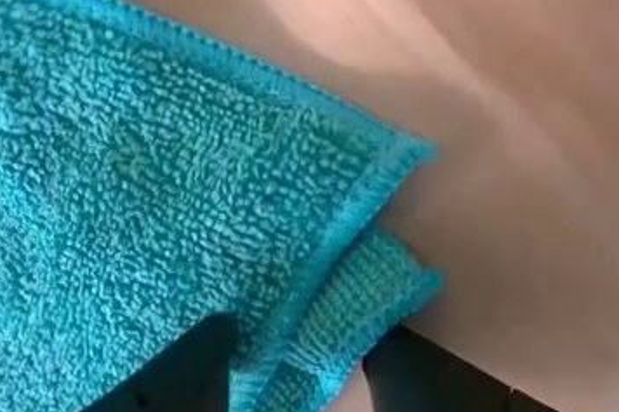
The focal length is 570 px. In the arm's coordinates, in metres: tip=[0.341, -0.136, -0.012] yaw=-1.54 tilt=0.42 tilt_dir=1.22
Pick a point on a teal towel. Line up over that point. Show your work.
Teal towel: pixel (75, 185)
Spot straight below the gripper: (312, 343)
Gap right in the image ≈ -0.048 m
Gap up in the image ≈ 0.030 m
Image right, in the arm's axes = (cos(yaw), sin(yaw)) = (cos(-1.54), sin(-1.54)) = (0.031, -1.000)
Image up, in the arm's axes = (-sin(yaw), cos(yaw)) = (1.000, 0.031)
Move = gap right × image right + gap up × image up = -0.048 × (0.031, -1.000) + 0.030 × (1.000, 0.031) = (0.029, 0.049) m
New position = tip + move = (0.341, -0.136) + (0.029, 0.049) = (0.370, -0.087) m
Distance to move = √(0.029² + 0.049²) = 0.057 m
Lined up before moving (within 0.02 m)? 0.057 ≥ 0.02, so no
